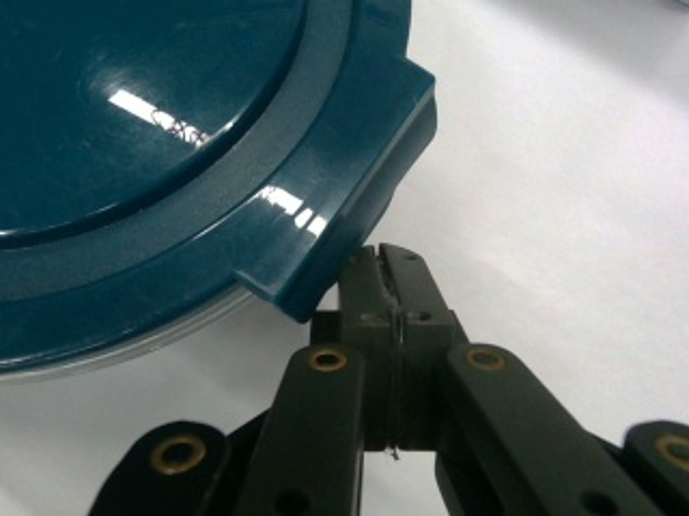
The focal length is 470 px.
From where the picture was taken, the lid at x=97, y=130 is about 3.2 inches away.
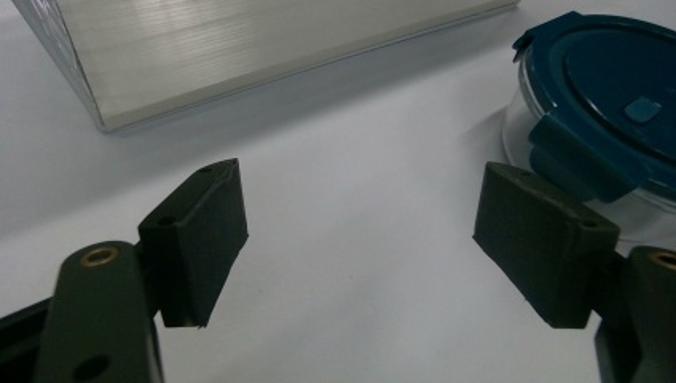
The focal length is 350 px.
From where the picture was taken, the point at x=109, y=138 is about 8.3 inches away.
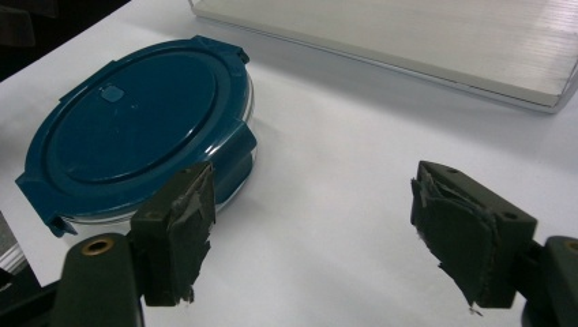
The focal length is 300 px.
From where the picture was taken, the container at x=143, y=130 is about 6.8 inches away.
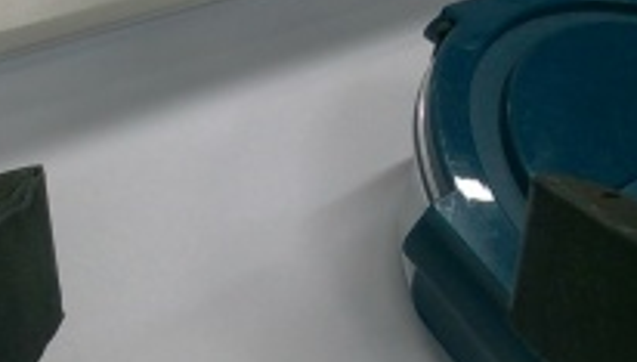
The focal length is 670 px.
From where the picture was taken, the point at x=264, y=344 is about 7.7 inches away.
